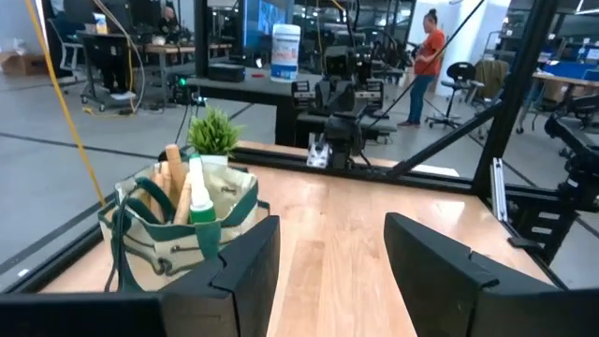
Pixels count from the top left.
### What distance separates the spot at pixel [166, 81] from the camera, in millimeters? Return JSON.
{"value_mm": 4576}

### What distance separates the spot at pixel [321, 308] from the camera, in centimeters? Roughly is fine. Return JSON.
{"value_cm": 39}

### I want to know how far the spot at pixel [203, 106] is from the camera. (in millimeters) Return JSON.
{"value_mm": 1202}

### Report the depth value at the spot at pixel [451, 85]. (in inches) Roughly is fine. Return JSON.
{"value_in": 174}

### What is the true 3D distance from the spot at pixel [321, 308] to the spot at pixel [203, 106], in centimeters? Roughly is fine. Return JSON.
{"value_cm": 101}

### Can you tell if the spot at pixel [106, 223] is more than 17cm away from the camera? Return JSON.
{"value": true}

